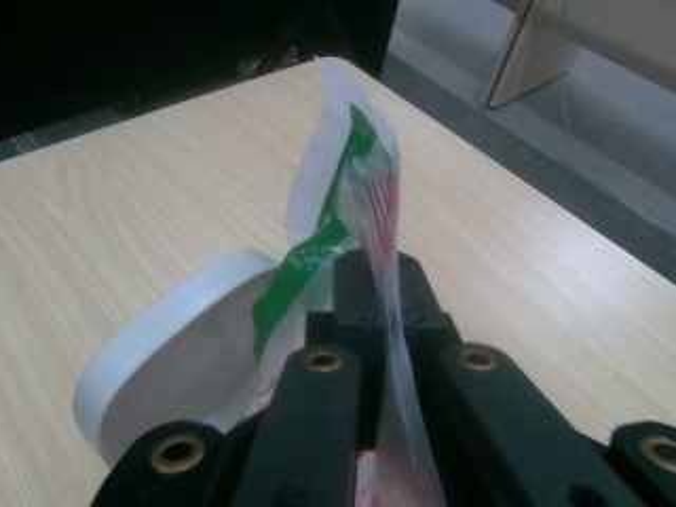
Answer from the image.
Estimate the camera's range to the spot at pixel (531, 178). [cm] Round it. About 156 cm.
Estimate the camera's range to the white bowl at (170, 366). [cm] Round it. About 12 cm.
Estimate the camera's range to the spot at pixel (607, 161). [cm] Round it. About 168 cm.
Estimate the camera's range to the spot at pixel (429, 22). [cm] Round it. About 220 cm.
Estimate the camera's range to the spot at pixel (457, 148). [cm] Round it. About 48 cm.
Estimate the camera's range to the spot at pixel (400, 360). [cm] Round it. About 8 cm.
